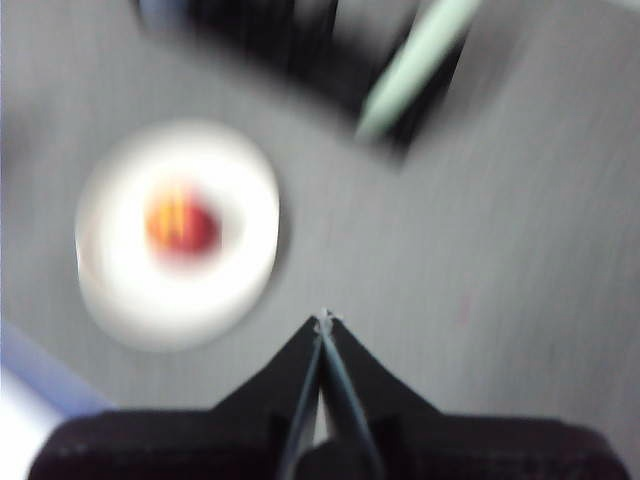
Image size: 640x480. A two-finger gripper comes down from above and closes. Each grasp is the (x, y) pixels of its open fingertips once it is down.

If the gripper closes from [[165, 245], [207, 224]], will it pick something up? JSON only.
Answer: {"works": false, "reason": "too_narrow"}

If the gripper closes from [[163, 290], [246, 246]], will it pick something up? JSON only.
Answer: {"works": false, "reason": "slips"}

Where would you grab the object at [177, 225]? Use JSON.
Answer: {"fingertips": [[145, 256], [225, 214]]}

